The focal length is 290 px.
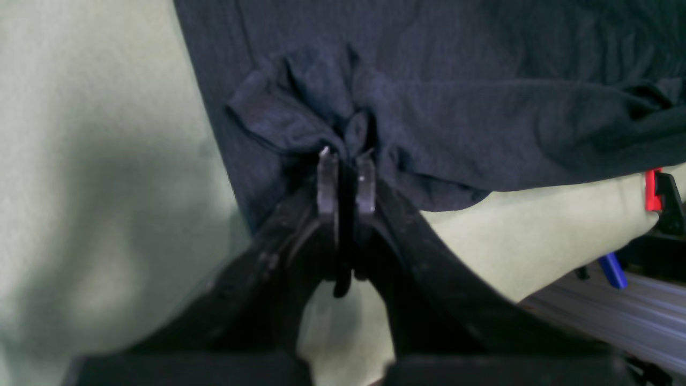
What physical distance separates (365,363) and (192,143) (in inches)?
5.04

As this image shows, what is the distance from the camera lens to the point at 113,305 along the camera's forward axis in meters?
0.103

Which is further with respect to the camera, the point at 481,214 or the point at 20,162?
the point at 481,214

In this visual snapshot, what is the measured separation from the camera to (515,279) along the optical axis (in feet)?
0.583

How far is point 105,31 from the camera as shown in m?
0.098

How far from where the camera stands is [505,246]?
17.4cm

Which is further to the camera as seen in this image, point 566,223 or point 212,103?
point 566,223

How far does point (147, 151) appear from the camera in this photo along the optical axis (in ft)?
0.344

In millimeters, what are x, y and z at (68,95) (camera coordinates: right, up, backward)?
(-93, 34, -95)

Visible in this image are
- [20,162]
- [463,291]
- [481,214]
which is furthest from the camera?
[481,214]

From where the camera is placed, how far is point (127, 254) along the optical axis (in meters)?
0.104

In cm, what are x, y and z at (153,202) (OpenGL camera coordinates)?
(-7.2, -0.2, -10.7)

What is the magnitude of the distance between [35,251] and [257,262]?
8.5cm

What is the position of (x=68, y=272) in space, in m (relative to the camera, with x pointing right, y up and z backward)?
(-0.096, -0.026, -0.098)

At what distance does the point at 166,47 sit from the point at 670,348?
0.435 m

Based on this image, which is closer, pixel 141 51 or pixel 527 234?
pixel 141 51

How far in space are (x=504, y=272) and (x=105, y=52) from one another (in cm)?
21.4

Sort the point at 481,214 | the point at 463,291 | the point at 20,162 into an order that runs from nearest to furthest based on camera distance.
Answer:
the point at 463,291, the point at 20,162, the point at 481,214

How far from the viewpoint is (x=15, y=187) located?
91mm

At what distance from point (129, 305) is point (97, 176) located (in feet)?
0.156

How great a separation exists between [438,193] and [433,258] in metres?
0.083

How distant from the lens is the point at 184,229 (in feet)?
0.364

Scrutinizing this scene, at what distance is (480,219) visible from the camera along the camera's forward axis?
167 millimetres
